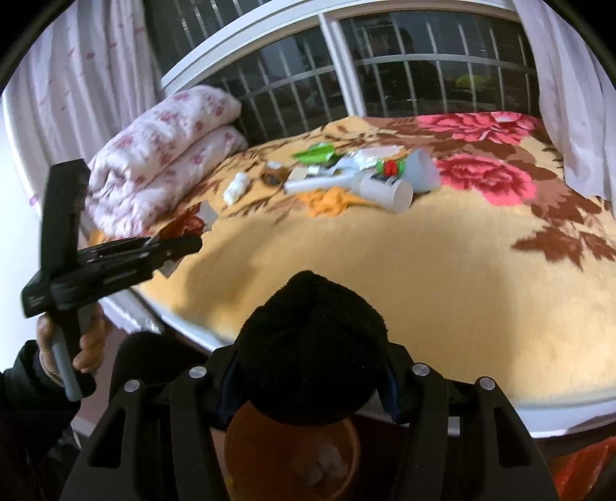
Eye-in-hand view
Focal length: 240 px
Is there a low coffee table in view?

no

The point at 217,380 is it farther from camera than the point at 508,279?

no

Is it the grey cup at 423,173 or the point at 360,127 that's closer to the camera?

the grey cup at 423,173

